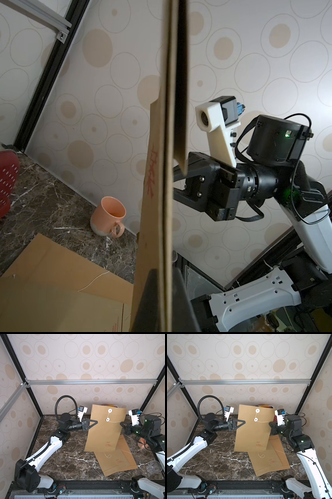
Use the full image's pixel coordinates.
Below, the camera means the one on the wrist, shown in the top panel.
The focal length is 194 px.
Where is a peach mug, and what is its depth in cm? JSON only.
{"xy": [107, 216], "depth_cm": 58.6}
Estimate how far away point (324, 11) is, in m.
0.541
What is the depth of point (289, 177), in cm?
30.0
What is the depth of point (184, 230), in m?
0.783
